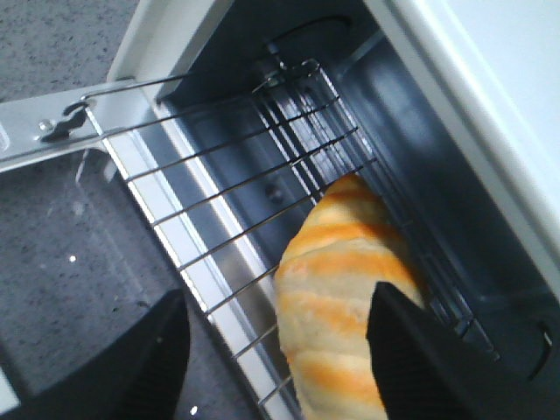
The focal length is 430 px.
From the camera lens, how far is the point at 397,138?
348 mm

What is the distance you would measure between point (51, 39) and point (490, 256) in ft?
1.152

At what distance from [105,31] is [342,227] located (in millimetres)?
231

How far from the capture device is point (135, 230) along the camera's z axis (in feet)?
0.864

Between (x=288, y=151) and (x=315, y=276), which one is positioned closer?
(x=315, y=276)

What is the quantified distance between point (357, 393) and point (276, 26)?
19.6 cm

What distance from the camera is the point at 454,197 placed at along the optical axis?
0.340 meters

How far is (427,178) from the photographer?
347 millimetres

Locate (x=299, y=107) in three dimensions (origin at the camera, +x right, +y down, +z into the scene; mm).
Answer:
(13, -74, 336)

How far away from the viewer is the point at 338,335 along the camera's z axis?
0.184 metres

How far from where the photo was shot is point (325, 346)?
0.602 ft

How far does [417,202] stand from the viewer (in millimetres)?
358

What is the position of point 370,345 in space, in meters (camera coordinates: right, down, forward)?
(0.023, 0.039, 0.115)

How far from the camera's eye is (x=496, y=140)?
0.137 metres

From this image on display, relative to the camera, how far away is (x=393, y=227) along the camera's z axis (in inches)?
8.50

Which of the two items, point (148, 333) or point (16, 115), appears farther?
point (16, 115)

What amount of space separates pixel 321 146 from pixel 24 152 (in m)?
0.195

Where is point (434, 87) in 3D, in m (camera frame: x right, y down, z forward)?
(0.052, -0.039, 0.148)

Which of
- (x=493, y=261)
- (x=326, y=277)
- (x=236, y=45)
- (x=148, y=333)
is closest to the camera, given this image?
(x=148, y=333)

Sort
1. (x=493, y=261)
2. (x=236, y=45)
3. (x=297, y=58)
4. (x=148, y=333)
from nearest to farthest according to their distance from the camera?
(x=148, y=333)
(x=236, y=45)
(x=297, y=58)
(x=493, y=261)

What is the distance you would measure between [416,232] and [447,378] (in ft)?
0.970

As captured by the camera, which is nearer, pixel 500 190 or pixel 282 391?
pixel 500 190
